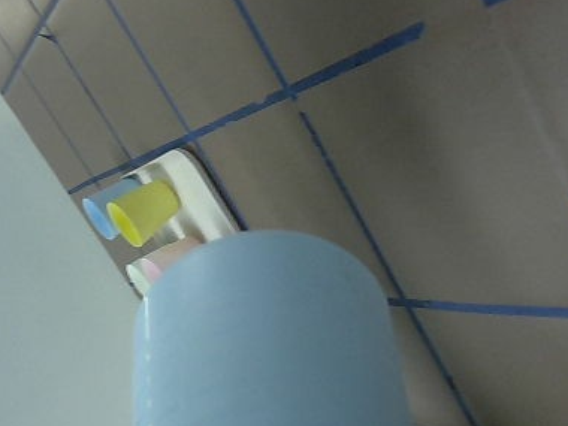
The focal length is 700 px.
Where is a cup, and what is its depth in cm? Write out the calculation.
Location: (141, 211)
Opposite edges: (119, 230), (167, 184)
Size in pixels = √((167 - 119)² + (230 - 184)²) = 66 px
True size ≈ 9.9 cm
Depth = focal length × true size / size in pixels = 700 × 9.9 / 66 = 105.0 cm
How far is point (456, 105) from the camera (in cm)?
49.3
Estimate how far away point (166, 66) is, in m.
0.804
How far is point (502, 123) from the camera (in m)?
0.471
